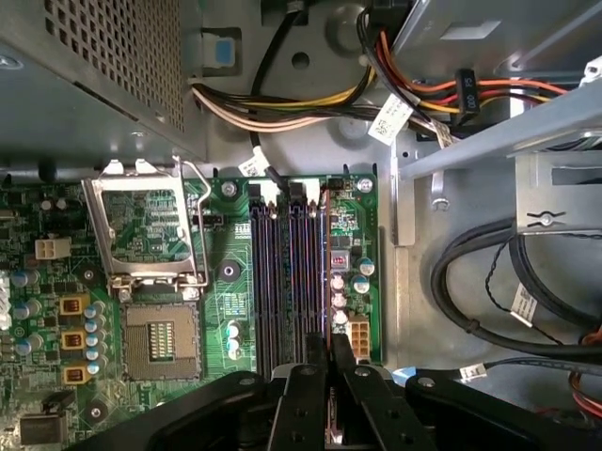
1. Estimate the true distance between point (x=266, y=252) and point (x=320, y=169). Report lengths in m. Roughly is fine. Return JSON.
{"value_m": 0.06}
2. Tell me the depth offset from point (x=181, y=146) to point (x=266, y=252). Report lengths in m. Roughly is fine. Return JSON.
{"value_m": 0.03}
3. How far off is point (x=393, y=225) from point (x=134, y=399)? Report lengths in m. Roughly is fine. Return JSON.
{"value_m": 0.17}
